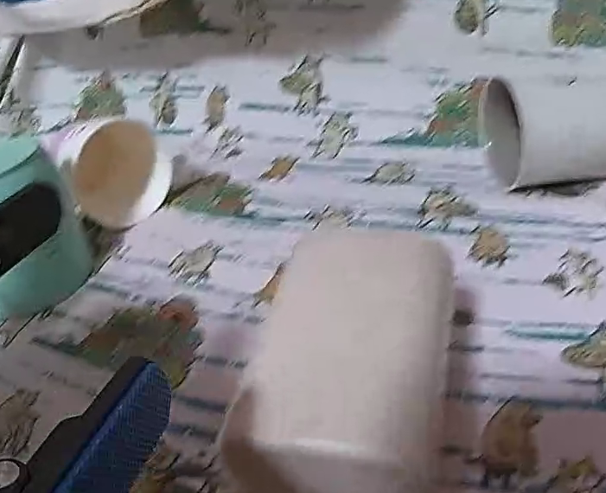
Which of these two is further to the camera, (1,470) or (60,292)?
(60,292)

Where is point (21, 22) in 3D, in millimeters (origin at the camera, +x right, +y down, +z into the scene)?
(-304, -222, 464)

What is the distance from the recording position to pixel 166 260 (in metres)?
0.337

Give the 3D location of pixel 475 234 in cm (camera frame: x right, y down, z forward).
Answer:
(10.6, -0.7, 31.5)

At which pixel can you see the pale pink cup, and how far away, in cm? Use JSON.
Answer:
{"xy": [346, 385], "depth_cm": 15.1}

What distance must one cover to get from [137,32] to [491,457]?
1.636ft

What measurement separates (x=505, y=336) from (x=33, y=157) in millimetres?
281

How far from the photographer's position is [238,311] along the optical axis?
0.287m

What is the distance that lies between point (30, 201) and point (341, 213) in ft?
0.770

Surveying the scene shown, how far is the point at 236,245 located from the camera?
13.44 inches

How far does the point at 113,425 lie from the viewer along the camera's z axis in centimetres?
8.9

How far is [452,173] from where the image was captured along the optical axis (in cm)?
38.8

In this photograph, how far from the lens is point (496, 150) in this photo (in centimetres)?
38.0

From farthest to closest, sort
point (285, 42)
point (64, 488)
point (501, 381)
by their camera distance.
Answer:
point (285, 42) > point (501, 381) > point (64, 488)

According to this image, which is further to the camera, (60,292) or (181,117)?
(181,117)

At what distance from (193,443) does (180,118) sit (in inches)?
14.75

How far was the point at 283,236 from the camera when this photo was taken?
1.132 feet

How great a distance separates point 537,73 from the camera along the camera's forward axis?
0.380 meters
